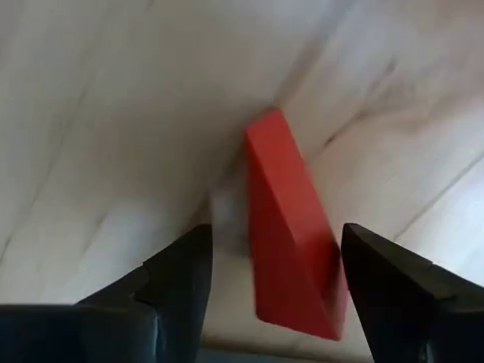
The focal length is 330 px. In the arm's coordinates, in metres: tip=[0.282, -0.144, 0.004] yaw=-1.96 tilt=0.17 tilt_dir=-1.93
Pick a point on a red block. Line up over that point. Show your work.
Red block: at (287, 227)
Where the gripper would land: (274, 239)
Error right in the picture ~ 0.002 m
Error up in the picture ~ 0.009 m
Picture right, in the arm's axes = (cos(yaw), sin(yaw)) = (cos(-1.96), sin(-1.96)) = (-0.379, -0.925)
Picture up, in the arm's axes = (-sin(yaw), cos(yaw)) = (0.925, -0.379)
Move = error right * picture right + error up * picture up = 0.002 * (-0.379, -0.925) + 0.009 * (0.925, -0.379) = (0.008, -0.005) m
Target = tip + move = (0.282, -0.144) + (0.008, -0.005) = (0.290, -0.149) m
Length of the move = sqrt(0.008**2 + (-0.005)**2) = 0.009 m
Lined up to begin with (within 0.02 m)? 0.009 < 0.02, so yes
